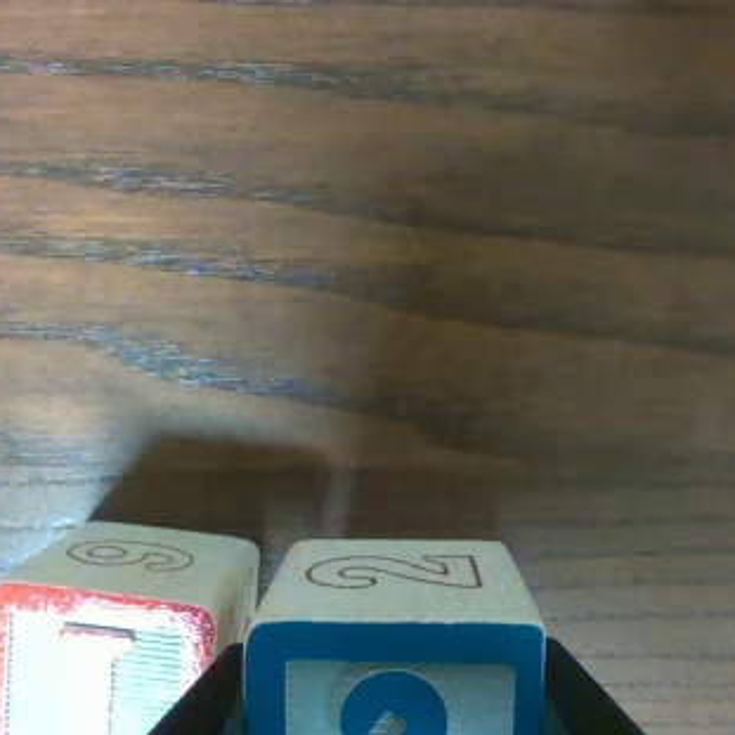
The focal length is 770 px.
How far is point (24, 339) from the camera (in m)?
0.122
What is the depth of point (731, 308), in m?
0.119
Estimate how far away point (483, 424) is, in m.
0.122
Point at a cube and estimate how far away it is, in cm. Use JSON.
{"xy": [395, 646], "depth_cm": 7.6}
